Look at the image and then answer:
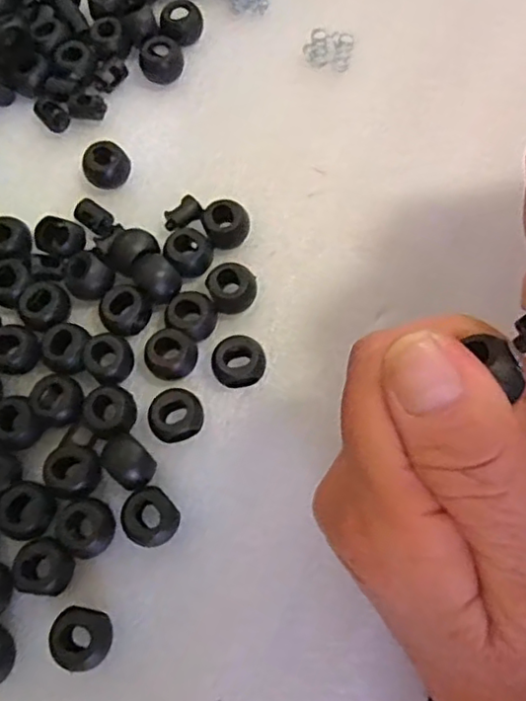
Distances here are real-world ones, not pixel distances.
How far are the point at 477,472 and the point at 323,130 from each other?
0.163m

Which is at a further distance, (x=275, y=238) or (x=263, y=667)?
(x=275, y=238)

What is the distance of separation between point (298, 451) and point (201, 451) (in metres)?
0.032

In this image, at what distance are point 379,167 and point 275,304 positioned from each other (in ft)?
0.221

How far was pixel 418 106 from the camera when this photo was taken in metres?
0.245

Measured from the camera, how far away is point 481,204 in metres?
0.230

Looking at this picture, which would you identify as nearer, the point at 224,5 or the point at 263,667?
the point at 263,667

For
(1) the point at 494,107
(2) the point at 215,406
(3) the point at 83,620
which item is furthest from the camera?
(1) the point at 494,107

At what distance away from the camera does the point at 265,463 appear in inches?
8.07

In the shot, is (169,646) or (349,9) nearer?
(169,646)

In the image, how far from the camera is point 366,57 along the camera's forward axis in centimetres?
25.2

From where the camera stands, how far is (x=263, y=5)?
0.263m

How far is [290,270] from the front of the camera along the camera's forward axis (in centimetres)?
22.6

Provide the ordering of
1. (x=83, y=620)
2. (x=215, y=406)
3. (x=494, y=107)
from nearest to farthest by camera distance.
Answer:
1. (x=83, y=620)
2. (x=215, y=406)
3. (x=494, y=107)

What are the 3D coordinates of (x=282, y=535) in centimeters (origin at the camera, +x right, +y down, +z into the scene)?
(0.6, 5.8, 19.7)

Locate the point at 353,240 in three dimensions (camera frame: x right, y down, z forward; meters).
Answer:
(0.033, -0.040, 0.228)

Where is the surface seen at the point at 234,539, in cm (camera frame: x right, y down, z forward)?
(-0.9, 5.9, 19.7)

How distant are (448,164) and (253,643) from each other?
0.593 feet

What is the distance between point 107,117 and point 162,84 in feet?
0.088

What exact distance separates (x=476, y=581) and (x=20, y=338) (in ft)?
0.530

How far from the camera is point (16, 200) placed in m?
0.241

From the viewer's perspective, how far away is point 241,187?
0.785 feet

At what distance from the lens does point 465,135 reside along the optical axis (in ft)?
0.793
